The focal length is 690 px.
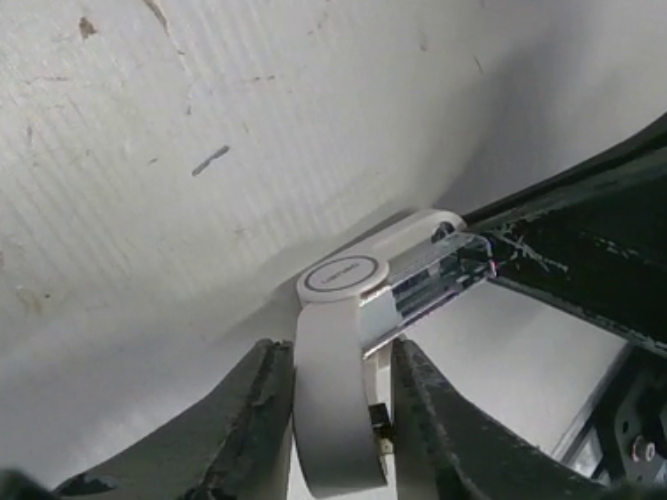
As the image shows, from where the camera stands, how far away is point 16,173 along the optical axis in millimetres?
143

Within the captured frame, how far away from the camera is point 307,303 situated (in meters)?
0.179

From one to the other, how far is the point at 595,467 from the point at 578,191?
7.56 inches

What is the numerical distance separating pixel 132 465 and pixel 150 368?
8.9 cm

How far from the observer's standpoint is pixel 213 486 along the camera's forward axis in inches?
2.81

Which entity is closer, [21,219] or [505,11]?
[21,219]

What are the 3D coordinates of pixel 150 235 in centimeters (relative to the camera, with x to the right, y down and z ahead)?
(-4.3, -0.3, 16.4)

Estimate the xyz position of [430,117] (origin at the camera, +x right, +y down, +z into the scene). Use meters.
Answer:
(0.032, -0.044, 0.230)

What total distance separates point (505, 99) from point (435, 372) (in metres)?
0.164

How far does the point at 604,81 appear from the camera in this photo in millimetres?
307

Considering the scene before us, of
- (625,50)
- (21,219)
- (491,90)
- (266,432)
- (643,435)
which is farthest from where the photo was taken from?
(643,435)

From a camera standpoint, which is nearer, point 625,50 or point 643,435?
point 625,50

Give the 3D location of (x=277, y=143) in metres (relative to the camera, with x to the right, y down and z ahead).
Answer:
(-0.015, -0.029, 0.188)

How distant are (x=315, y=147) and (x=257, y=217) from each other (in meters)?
0.028

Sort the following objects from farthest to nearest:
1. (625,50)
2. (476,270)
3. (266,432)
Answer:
(625,50) → (476,270) → (266,432)

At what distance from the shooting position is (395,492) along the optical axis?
230 mm

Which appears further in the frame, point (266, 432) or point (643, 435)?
point (643, 435)

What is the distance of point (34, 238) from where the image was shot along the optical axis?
5.75 inches

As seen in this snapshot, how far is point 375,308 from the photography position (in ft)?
0.590

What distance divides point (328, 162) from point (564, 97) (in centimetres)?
13.4

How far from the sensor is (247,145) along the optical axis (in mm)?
181

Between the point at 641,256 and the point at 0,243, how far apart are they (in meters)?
0.168

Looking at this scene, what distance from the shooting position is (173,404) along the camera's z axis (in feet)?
0.561
